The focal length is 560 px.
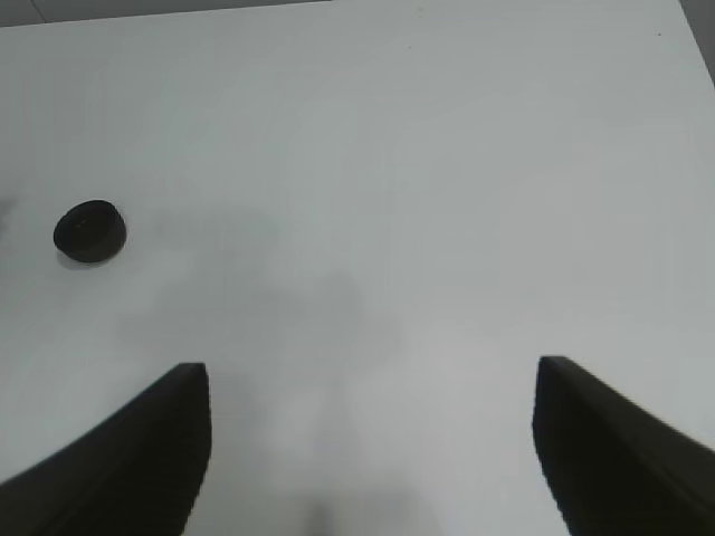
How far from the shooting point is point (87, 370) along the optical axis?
0.377m

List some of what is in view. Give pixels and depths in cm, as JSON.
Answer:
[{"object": "teacup", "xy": [91, 231], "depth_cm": 42.1}]

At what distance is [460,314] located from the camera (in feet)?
1.244

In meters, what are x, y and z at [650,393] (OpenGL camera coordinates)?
(0.177, -0.087, -0.340)

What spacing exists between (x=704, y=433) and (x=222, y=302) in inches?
12.30

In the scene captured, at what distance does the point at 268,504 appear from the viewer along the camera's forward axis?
0.323 metres

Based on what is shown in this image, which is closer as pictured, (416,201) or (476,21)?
(416,201)

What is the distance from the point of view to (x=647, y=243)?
397mm

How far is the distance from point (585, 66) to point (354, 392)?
35.8cm

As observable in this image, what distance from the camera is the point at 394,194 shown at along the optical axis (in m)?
0.440

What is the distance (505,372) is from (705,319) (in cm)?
32.3

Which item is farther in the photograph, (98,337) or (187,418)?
(98,337)

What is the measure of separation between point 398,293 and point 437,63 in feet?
0.813

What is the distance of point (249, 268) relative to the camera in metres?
0.413

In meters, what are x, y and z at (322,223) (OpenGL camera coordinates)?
(-0.027, 0.019, -0.430)

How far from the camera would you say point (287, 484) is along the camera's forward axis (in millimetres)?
328

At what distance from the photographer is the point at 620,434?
8.5 centimetres

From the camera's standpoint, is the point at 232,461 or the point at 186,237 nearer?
the point at 232,461
